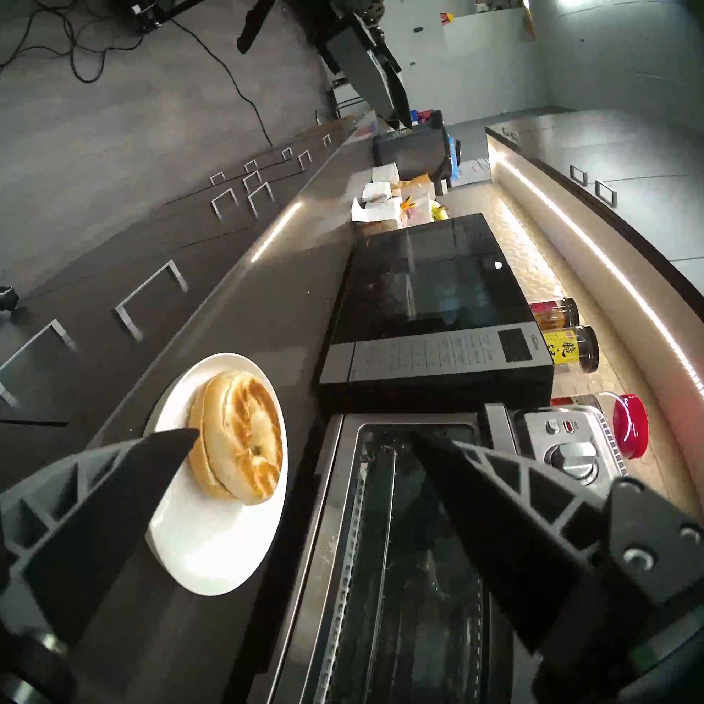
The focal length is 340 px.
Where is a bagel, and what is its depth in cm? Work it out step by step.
Location: (236, 455)
Endpoints: (233, 371), (237, 499)
Apparent size = √((237 - 233)² + (499 - 371)²) = 128 px
Physical size ≈ 9.2 cm
Distance = focal length × physical size / apparent size = 340 × 9.2 / 128 = 24.4 cm
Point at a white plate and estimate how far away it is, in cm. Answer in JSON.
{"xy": [210, 543], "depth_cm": 23.7}
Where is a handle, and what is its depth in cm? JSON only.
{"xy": [170, 265], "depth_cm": 40.7}
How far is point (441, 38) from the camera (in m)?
3.761
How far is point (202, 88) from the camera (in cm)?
179.9
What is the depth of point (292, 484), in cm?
39.9
